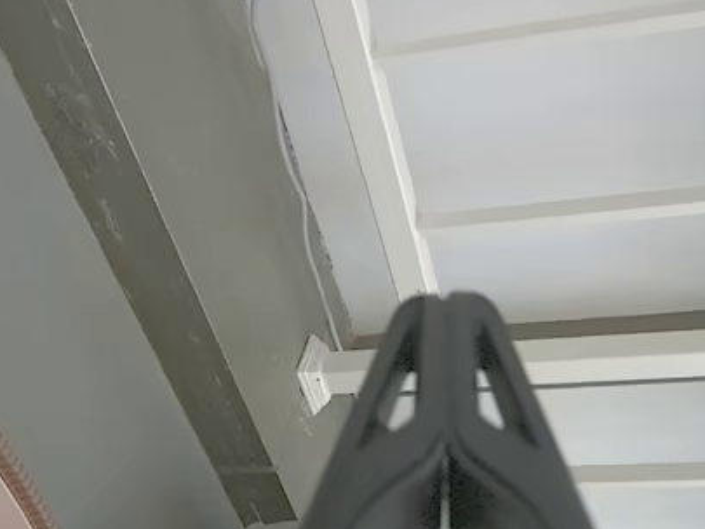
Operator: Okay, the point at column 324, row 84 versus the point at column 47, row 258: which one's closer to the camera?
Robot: point at column 47, row 258
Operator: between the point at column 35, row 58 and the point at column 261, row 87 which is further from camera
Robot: point at column 261, row 87
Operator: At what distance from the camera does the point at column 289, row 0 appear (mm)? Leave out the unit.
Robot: 965
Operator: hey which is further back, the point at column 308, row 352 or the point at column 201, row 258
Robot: point at column 308, row 352
